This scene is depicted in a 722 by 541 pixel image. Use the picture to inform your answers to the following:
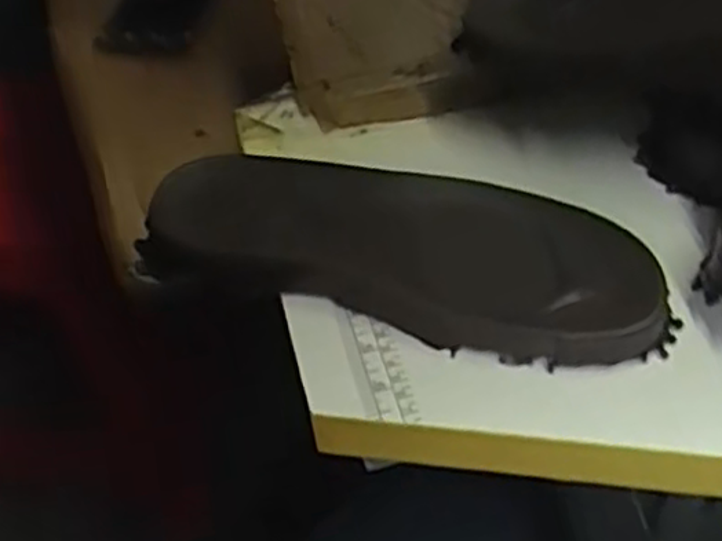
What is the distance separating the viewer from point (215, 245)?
495mm

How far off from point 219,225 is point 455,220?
0.132 m

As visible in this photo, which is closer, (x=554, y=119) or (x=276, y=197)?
(x=276, y=197)

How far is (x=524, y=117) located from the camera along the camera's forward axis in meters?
0.603

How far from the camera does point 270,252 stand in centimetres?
49.4

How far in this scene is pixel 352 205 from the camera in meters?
0.517

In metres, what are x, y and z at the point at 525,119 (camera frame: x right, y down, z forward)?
(0.111, -0.102, 0.602)

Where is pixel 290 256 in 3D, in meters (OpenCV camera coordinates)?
(-0.038, -0.008, 0.490)

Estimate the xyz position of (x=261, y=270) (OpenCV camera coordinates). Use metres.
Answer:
(-0.055, 0.000, 0.506)

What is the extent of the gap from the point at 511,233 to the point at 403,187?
7.2cm

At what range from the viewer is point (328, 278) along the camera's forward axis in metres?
0.492

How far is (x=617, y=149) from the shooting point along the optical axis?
564mm

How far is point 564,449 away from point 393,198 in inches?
6.87

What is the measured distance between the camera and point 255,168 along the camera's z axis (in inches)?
21.21

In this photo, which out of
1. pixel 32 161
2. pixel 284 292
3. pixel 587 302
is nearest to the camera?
pixel 587 302

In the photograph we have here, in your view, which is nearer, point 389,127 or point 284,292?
point 284,292

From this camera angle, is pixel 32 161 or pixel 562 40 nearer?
pixel 562 40

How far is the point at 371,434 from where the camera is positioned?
45.8 cm

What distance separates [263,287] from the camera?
0.519m

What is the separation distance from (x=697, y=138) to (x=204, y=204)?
28.9 cm

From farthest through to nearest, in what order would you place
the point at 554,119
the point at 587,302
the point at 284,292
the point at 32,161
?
the point at 32,161 → the point at 554,119 → the point at 284,292 → the point at 587,302

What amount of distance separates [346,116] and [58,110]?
0.990 m

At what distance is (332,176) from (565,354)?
17.4 cm
